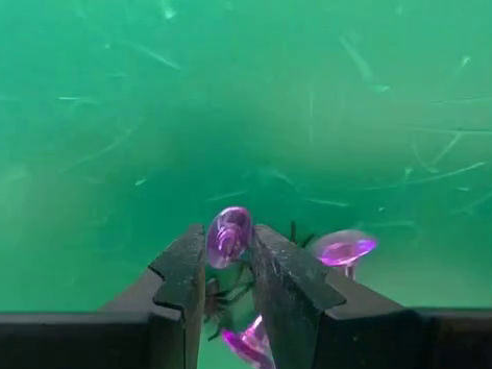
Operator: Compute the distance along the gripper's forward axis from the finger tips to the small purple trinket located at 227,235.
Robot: Approx. 0.014 metres
